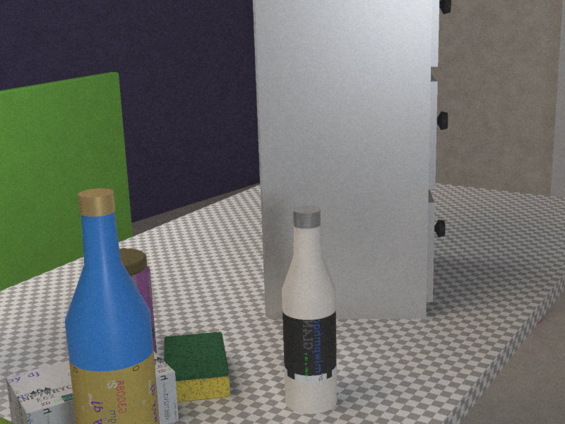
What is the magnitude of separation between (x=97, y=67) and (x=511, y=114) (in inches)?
85.94

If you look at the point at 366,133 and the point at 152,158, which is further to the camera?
the point at 152,158

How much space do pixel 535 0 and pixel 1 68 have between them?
2.608 metres

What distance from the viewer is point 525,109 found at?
4.194 m

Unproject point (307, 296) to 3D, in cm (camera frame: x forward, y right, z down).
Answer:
(89.0, 2.7, 9.1)

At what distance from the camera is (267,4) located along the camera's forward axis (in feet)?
3.480

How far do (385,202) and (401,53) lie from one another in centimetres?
20.1

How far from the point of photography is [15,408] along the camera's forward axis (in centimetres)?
88.1

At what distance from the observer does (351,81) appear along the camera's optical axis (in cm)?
108.1

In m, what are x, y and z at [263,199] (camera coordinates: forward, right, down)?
(1.135, -0.027, -0.017)

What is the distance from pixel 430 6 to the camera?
104.7 centimetres

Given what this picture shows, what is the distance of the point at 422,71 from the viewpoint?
1071 millimetres

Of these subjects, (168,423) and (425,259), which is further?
(425,259)

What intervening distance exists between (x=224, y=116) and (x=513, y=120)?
1808mm

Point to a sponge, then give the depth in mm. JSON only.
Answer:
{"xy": [198, 365], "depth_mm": 978}

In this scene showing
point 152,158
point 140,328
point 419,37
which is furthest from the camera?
point 152,158

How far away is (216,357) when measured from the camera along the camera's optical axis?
3.273ft

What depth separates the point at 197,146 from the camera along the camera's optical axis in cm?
503.0
